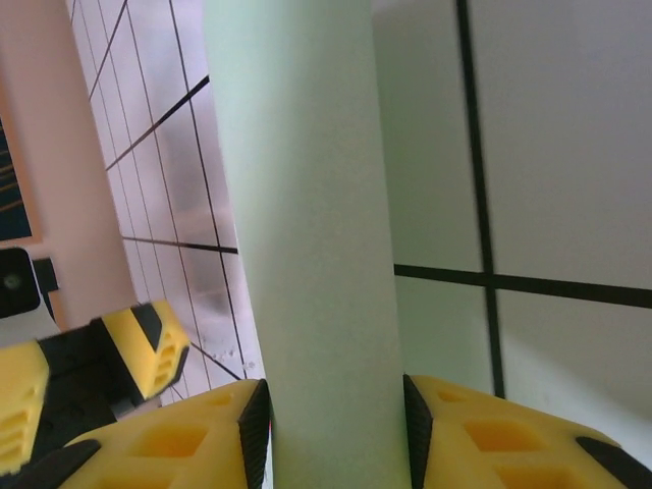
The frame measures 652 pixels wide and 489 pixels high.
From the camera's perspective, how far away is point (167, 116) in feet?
0.985

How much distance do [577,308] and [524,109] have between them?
47mm

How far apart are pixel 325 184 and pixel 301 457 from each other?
2.15 inches

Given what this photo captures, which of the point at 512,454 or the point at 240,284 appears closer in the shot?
the point at 512,454

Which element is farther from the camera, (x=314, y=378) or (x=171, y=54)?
(x=171, y=54)

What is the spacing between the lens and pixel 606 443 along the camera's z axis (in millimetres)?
61

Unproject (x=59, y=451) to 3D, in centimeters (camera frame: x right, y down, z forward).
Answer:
(-4.2, 3.2, 6.3)

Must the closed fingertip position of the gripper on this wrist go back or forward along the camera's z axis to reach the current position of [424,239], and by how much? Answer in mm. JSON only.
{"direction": "forward", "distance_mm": 31}

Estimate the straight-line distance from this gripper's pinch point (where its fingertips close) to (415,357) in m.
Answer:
0.054

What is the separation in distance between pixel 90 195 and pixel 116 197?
77 mm

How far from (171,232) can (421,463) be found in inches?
13.02

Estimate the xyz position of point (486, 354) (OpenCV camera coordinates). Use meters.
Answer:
(0.046, 0.030, 0.114)

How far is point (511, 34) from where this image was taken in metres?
0.089

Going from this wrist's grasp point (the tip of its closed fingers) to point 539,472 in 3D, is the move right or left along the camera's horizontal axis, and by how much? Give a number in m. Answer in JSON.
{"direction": "right", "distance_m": 0.029}

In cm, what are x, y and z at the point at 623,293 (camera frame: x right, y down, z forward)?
(6.2, 0.9, 8.3)

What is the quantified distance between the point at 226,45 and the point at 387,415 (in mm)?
78

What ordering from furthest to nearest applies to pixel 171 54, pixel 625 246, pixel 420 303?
1. pixel 171 54
2. pixel 420 303
3. pixel 625 246

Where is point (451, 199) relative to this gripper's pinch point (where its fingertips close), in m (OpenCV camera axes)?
(0.033, -0.048, 0.019)

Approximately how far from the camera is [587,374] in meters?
0.093

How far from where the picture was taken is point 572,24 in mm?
80

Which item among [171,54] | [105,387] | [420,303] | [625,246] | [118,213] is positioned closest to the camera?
[625,246]

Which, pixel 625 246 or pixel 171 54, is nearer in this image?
pixel 625 246

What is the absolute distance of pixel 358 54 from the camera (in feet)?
0.241

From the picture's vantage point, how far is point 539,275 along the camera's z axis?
9.7cm

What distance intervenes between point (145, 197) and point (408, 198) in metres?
0.365

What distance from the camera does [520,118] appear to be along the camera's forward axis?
0.092m

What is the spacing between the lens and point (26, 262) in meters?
0.248
